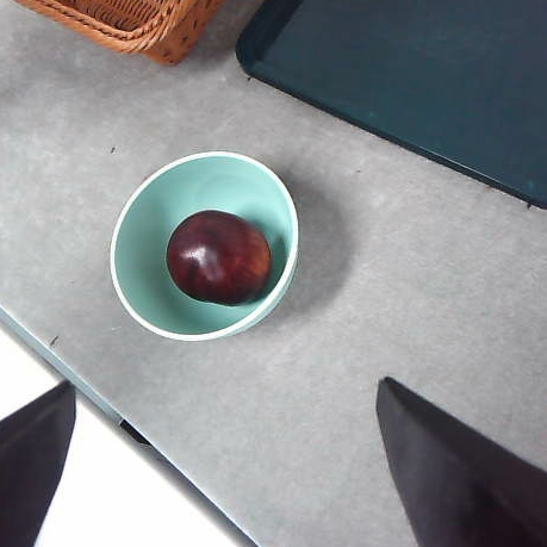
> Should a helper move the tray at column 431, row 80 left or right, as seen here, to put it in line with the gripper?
Left.
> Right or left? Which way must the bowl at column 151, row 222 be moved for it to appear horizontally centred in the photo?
Right.
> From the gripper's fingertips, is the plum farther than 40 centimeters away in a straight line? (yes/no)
No.
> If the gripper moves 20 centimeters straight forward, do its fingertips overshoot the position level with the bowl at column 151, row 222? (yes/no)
No.
